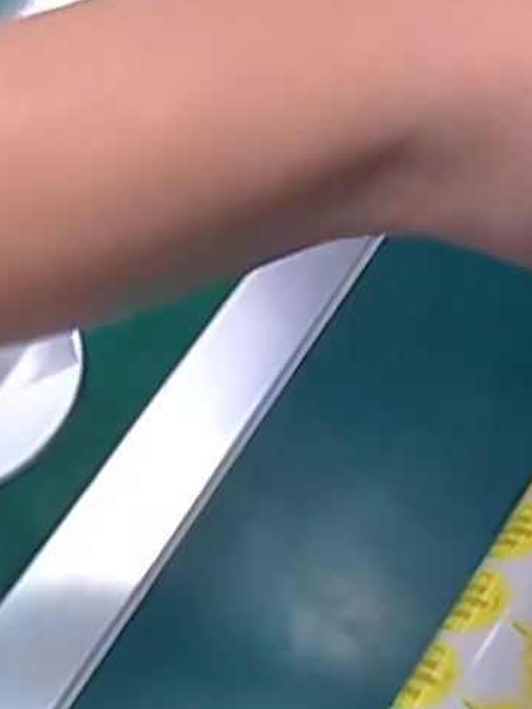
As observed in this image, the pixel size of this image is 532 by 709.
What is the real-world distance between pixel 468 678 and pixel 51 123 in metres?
0.25

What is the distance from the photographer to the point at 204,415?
0.60 meters

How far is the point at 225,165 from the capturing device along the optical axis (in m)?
0.19

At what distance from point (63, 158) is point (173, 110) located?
0.070ft

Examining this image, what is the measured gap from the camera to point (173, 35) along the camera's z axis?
0.19 m

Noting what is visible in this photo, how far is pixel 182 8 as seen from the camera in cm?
19.3

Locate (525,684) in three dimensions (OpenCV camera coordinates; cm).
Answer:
(8.3, 10.5, 37.9)

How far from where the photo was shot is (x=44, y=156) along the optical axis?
18.7 centimetres

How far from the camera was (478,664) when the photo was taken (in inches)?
14.68

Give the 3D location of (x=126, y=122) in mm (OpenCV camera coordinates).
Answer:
(-25, -41, 187)

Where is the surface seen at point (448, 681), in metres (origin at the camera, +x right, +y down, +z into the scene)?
(0.057, 0.102, 0.371)

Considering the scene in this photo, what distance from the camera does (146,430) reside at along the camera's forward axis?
0.61m

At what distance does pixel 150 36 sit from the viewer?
189 mm

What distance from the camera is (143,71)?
18.7cm
